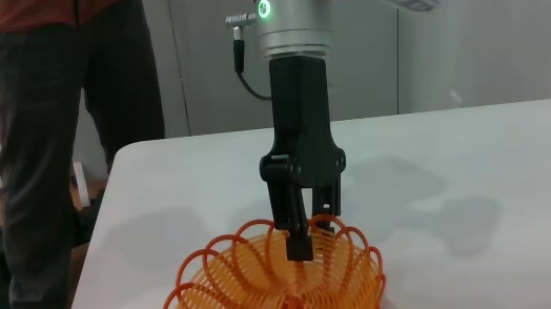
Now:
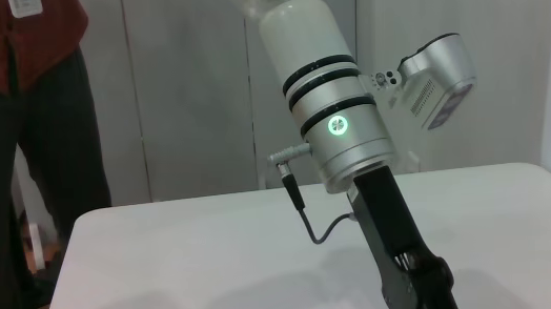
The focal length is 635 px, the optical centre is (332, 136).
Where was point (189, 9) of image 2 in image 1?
out of view
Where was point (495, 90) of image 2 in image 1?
[549, 22]
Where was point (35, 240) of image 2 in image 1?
[79, 178]
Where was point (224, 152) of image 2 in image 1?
[262, 93]
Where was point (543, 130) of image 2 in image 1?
out of view
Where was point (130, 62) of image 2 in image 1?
[167, 0]
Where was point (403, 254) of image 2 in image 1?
moved
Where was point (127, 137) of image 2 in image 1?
[166, 76]
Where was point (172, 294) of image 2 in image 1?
[215, 224]
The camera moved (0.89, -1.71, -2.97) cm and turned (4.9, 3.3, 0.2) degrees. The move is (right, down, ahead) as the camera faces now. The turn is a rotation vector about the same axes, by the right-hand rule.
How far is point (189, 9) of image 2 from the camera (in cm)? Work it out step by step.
Match in image 1: out of view, so can't triangulate
Depth by eye: about 186.3 cm
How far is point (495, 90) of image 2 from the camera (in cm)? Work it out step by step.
Match in image 1: (549, 22)
Lens distortion: small
With the camera's turn undone = (549, 22) rotated by (-4.9, -3.3, -0.2) degrees = (506, 78)
Shift in y = 78 - 90 = -12 px
Pixels from centre = 78 - 136 = -58 px
Depth = (focal length * move down - pixels from centre * move ahead) / shift = (635 * (-1.71) - (-58) * (-2.97)) / (-12) = (-1085.85 - 172.26) / (-12) = -1258.11 / (-12) = 104.8 cm
